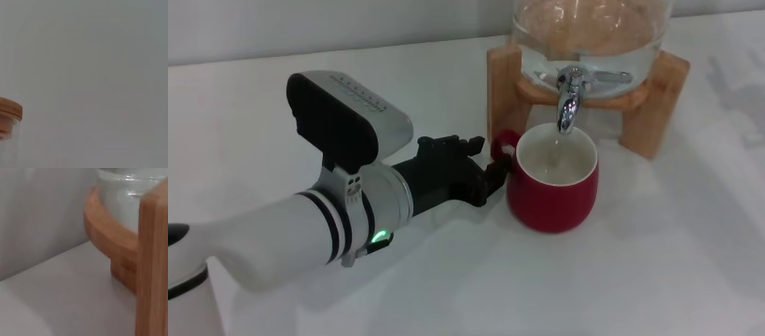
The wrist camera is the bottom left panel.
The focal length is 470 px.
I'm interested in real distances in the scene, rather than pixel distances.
How far is the spot at pixel (91, 211) to the spot at pixel (29, 192)? Round it.
=> 0.14 metres.
Quick one: depth of the spot at pixel (72, 220)? Round it.
=> 0.43 metres.
How far into the scene is the spot at pixel (71, 205), counting from the camera? Round it.
=> 0.42 metres.
What's the straight distance from the spot at pixel (72, 220) over to the spot at pixel (129, 238)? Round it.
=> 0.21 metres.
Tell me which of the spot at pixel (92, 204) and the spot at pixel (165, 279) sits nearer to the lens.
=> The spot at pixel (165, 279).
